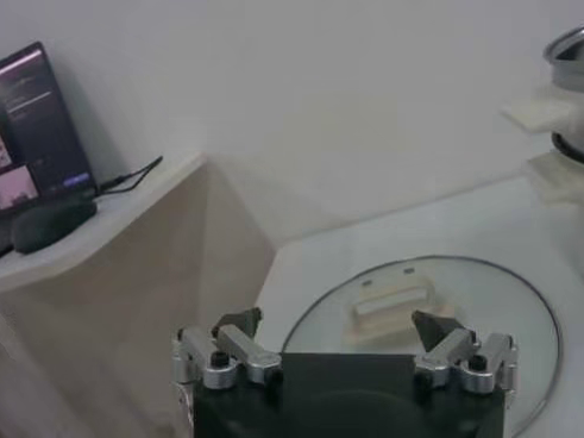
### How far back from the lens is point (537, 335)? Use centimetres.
The depth is 33.4cm.

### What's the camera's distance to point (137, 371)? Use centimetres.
Approximately 95.6cm.

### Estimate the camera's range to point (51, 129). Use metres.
About 0.696m from the camera.

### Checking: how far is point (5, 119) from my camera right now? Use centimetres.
71.1cm or so.

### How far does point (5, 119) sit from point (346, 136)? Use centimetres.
Roughly 58.9cm in a straight line.

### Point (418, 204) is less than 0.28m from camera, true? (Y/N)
N

